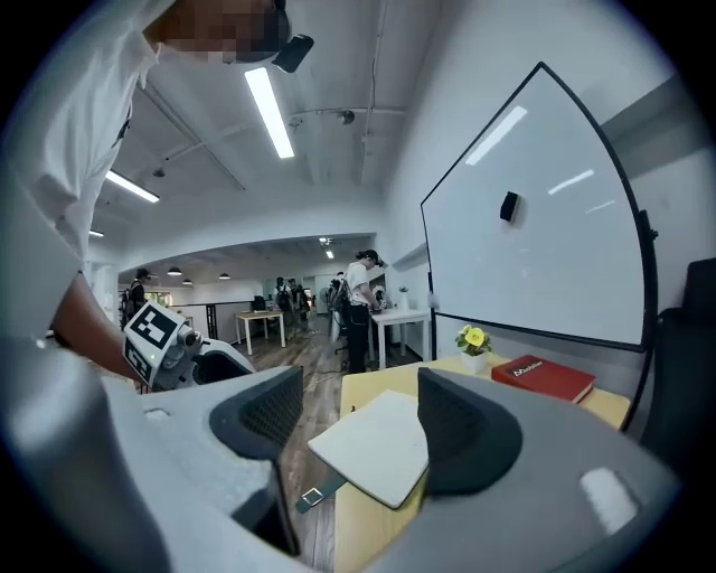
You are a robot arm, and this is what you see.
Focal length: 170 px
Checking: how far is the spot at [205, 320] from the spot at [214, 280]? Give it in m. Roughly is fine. 2.37 m
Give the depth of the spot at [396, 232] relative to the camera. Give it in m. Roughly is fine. 2.60 m
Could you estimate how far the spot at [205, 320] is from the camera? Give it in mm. 2800 mm
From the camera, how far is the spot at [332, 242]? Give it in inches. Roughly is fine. 199 in
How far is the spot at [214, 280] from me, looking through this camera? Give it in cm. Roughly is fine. 447 cm
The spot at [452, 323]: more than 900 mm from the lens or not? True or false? true
